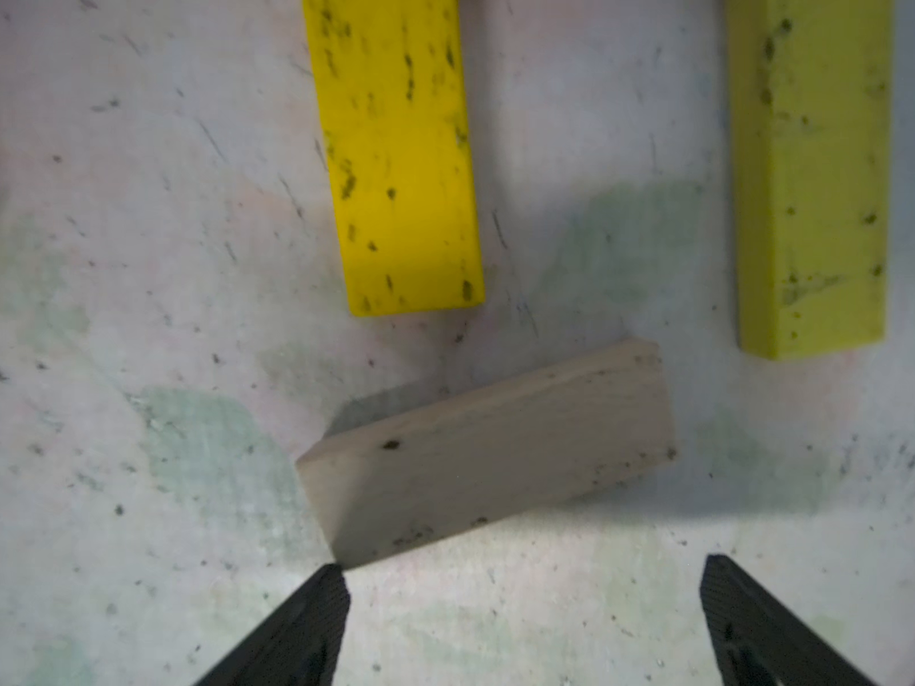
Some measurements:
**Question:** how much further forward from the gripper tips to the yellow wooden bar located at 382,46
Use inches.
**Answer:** 1.2

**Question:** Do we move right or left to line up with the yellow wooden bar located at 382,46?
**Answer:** left

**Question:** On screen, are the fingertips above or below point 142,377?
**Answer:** below

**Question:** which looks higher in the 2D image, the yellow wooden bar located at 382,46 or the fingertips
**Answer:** the yellow wooden bar located at 382,46

